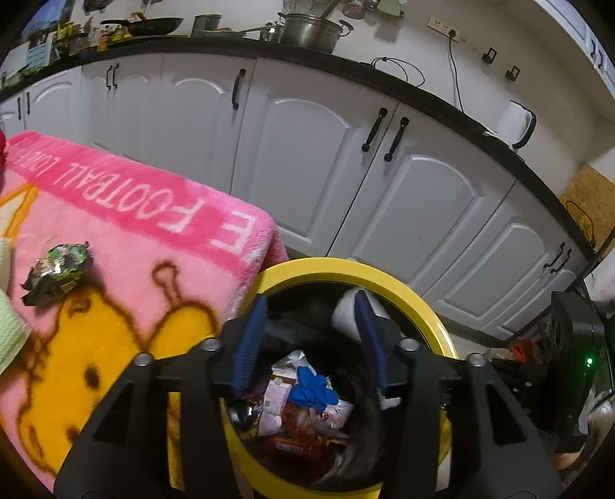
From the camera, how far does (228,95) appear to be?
56.9cm

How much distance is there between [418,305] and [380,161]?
42.7 cm

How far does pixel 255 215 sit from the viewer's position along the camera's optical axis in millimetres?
228

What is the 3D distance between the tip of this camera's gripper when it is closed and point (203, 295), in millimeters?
73

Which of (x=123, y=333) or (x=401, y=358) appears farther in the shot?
(x=123, y=333)

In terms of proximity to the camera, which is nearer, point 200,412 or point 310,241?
point 200,412

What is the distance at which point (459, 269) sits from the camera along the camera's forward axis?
2.226 ft

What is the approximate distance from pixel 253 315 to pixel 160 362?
1.83 inches

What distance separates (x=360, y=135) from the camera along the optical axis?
1.793ft

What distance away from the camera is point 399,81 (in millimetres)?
419

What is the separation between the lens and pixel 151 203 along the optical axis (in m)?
0.191

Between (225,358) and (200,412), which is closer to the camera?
(200,412)

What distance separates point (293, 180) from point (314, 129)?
17.0 centimetres

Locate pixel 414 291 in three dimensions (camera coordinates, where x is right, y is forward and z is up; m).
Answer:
(0.395, 0.797, -0.173)

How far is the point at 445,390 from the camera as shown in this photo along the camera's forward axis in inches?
2.57

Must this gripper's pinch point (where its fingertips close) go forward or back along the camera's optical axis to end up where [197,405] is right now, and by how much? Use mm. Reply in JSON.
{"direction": "back", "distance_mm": 81}

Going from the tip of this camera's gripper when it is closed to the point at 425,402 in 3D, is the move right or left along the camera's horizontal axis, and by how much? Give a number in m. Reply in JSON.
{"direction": "right", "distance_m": 0.034}

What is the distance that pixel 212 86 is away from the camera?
22.00 inches

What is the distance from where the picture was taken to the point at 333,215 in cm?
72.0

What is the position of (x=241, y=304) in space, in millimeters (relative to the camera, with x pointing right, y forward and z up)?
(-52, 177, -47)

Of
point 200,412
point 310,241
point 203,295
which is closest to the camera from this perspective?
point 200,412

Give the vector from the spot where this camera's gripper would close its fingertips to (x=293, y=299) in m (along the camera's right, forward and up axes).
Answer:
(-0.017, 0.142, -0.031)

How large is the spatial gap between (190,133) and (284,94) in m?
0.374

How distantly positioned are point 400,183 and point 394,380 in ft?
1.984

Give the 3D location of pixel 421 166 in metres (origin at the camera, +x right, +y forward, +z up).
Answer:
(0.296, 0.540, 0.202)

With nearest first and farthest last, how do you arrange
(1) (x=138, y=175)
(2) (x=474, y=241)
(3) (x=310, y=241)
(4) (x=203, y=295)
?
(4) (x=203, y=295)
(1) (x=138, y=175)
(2) (x=474, y=241)
(3) (x=310, y=241)

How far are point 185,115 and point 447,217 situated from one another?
0.901 meters
